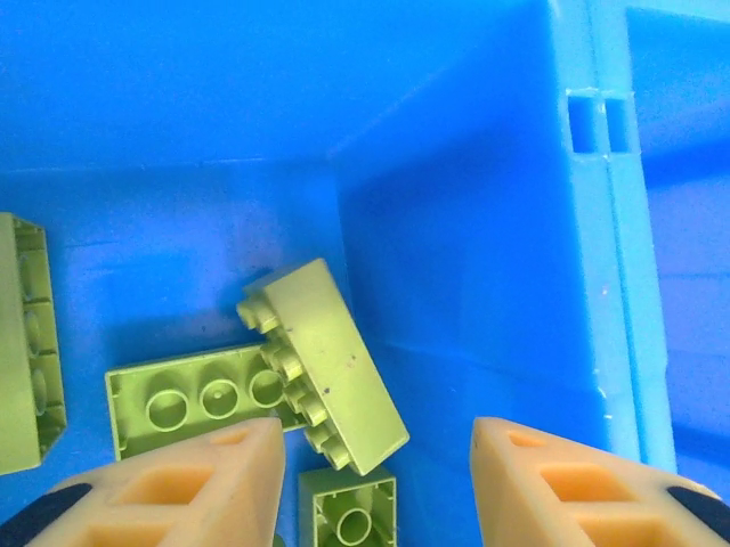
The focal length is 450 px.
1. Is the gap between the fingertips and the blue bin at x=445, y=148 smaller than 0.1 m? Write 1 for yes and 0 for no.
1
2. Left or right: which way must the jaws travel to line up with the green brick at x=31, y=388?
left
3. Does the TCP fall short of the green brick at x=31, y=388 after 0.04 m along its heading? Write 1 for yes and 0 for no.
0
